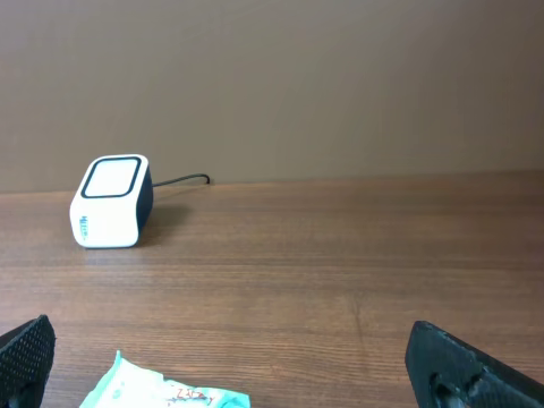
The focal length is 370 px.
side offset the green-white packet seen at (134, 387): Left: 7cm
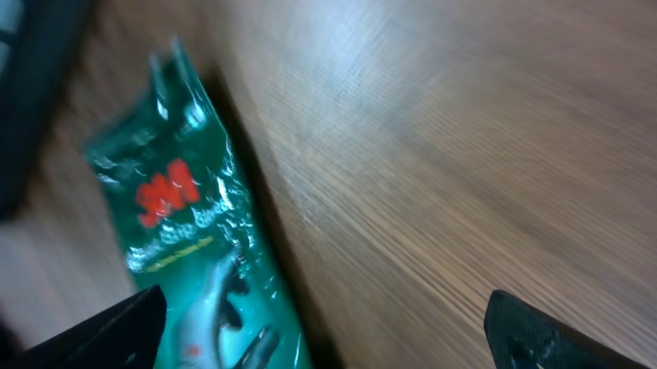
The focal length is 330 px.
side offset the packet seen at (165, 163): Left: 11cm
